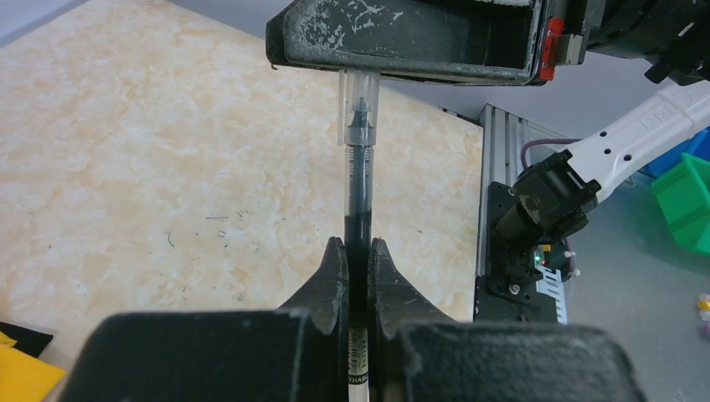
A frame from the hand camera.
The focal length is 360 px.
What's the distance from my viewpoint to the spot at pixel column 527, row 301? about 46.3 centimetres
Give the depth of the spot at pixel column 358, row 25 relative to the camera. about 10.3 centimetres
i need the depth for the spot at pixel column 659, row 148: about 37.2 centimetres
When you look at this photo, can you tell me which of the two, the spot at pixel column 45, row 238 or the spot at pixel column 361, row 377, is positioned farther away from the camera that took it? the spot at pixel column 45, row 238
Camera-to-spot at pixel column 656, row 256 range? about 59.0 centimetres
